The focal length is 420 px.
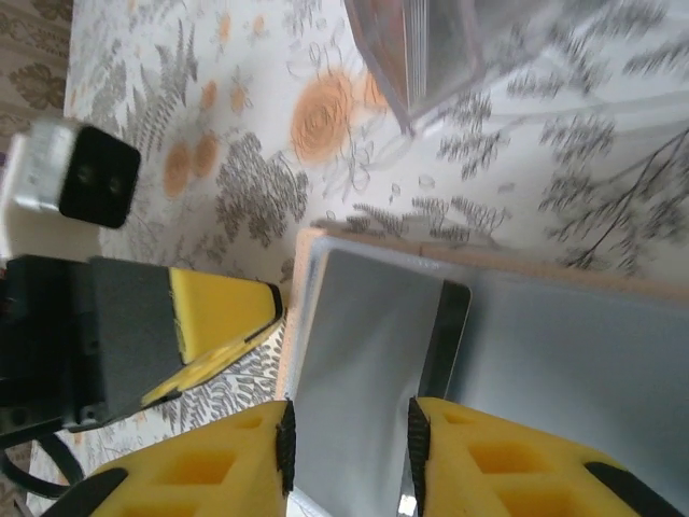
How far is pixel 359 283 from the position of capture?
0.141m

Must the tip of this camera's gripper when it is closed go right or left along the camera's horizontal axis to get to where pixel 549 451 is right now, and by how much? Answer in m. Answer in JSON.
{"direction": "right", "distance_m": 0.031}

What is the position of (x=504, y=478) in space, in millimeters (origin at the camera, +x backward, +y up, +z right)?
(-59, -31, 22)

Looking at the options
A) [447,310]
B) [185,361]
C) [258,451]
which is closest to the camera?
[258,451]

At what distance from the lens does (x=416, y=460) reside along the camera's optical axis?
89mm

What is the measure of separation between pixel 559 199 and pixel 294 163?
123 millimetres

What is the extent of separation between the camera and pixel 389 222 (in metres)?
0.158

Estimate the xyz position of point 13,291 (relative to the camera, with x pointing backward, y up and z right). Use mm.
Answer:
(-150, -12, -121)

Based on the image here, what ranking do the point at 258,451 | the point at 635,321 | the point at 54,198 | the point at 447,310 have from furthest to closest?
1. the point at 54,198
2. the point at 447,310
3. the point at 635,321
4. the point at 258,451

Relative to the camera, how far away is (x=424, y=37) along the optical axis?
0.381 ft

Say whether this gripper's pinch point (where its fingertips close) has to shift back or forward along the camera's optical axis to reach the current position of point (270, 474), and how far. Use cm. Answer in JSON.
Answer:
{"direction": "back", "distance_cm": 2.4}

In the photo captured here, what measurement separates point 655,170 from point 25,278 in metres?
0.201

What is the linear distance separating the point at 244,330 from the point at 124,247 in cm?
23.9

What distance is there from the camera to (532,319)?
0.118 meters

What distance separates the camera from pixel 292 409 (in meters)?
0.090

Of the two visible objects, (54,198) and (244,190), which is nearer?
(54,198)

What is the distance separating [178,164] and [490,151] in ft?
0.751

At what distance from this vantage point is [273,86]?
0.717 feet

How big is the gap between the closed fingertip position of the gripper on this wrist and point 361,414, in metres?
0.046

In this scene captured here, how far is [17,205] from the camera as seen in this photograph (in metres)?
0.169

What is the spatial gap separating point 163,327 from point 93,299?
1.23 inches

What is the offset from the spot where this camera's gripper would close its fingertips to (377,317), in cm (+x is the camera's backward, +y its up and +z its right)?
(-4.2, 1.7, 0.8)

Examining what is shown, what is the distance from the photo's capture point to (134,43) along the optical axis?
1.255 feet

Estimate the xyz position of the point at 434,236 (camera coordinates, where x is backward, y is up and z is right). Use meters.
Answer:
(-0.144, 0.007, 0.030)

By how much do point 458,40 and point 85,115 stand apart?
49.5 cm

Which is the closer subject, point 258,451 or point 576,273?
point 258,451

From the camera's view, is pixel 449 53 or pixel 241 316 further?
pixel 241 316
